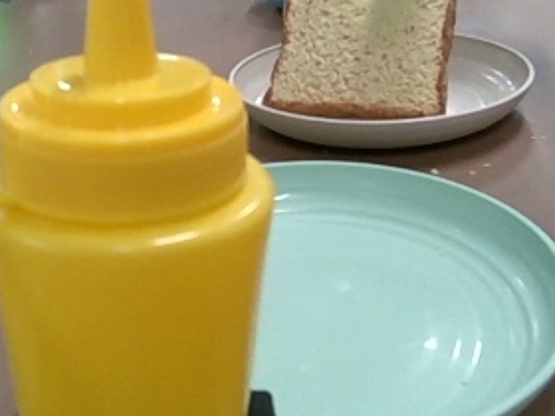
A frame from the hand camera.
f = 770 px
camera-to-spot at (454, 171) distance:
432 mm
camera-to-spot at (316, 365) distance:
281 mm
camera-to-spot at (381, 230) distance:
358 mm
camera-to-spot at (14, 185) distance:
95 mm
camera-to-spot at (10, 397) distance:
278 mm
camera-to-spot at (117, 175) distance:
91 mm
the spot at (12, 248) range from camera:
95 mm
the spot at (316, 365) ↔ the spot at (10, 397) distance:
112 mm
